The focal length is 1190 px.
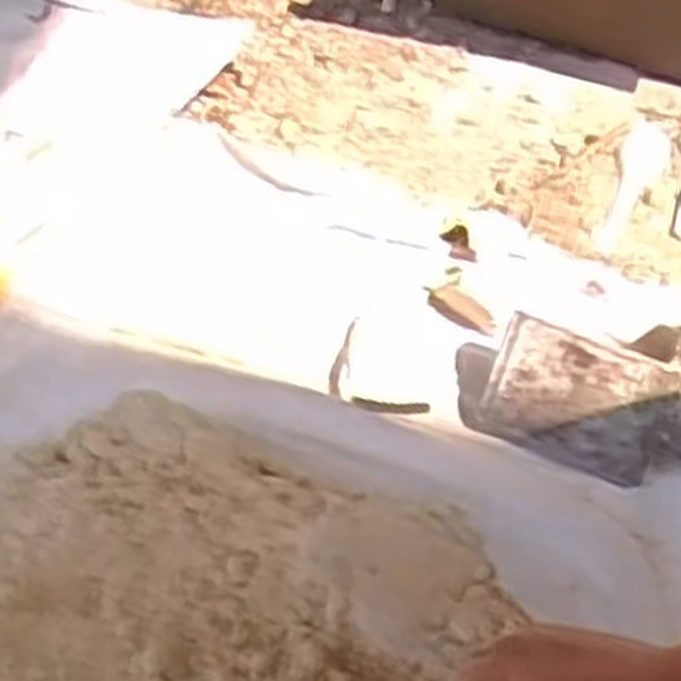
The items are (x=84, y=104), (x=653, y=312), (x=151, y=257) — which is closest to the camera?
(x=653, y=312)

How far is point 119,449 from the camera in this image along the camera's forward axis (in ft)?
2.104

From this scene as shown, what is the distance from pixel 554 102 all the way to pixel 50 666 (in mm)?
464

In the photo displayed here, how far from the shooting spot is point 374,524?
60.2 cm

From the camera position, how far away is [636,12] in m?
0.758

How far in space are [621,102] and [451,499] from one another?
31.2 cm

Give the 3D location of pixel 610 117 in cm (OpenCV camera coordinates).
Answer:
(17.6, -14.5, 75.9)

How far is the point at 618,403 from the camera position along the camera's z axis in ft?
1.978

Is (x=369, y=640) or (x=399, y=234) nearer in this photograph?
(x=369, y=640)

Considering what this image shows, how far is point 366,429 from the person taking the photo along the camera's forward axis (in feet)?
2.072

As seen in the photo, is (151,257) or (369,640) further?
(151,257)

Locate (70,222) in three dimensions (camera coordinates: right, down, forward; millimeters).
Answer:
(-164, -72, 736)

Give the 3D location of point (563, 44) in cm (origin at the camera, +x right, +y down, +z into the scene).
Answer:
(15.5, -20.6, 80.9)

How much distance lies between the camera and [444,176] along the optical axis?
74.9cm

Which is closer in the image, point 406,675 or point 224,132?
point 406,675

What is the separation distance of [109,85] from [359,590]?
409mm

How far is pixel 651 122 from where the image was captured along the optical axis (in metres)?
0.756

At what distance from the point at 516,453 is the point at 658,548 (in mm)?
86

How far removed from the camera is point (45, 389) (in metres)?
0.681

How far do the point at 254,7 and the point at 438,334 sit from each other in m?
0.334

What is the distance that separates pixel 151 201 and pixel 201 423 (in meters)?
0.170

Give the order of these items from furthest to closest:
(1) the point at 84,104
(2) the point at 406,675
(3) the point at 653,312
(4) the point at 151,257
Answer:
(1) the point at 84,104 > (4) the point at 151,257 > (3) the point at 653,312 > (2) the point at 406,675

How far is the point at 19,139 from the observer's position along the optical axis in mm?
794
